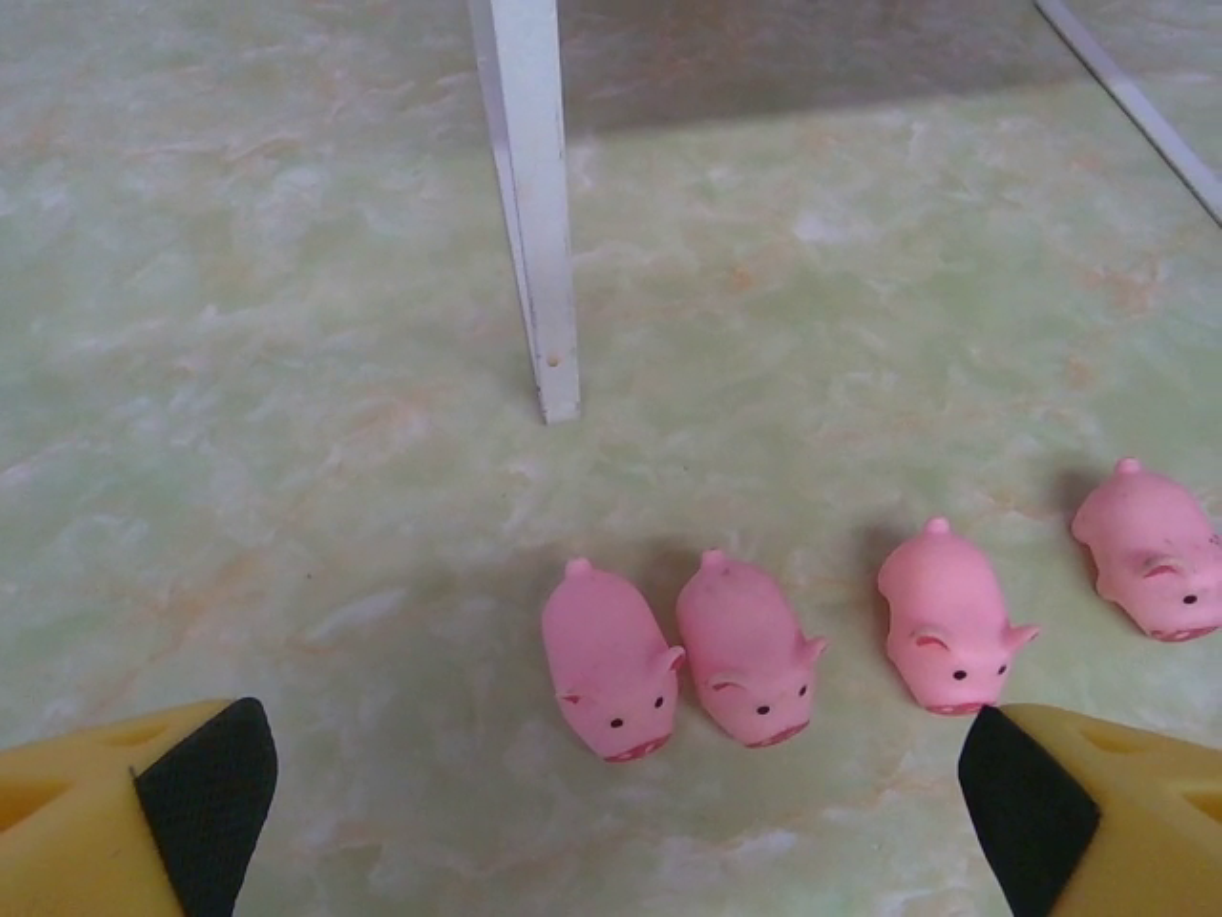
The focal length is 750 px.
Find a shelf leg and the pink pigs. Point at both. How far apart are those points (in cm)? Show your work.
Shelf leg: pixel (535, 211), depth ≈ 16.9 cm
Pink pigs: pixel (745, 650), depth ≈ 18.4 cm
Offset across the image ≈ 11.4 cm
Depth offset = 18.4 - 16.9 = 1.5 cm
Straight-line distance = √(offset across the image² + depth offset²) = √(11.4² + 1.5²) = 11.5 cm
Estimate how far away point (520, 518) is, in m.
0.228
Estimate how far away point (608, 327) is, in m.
0.267
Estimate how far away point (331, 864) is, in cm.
18.1
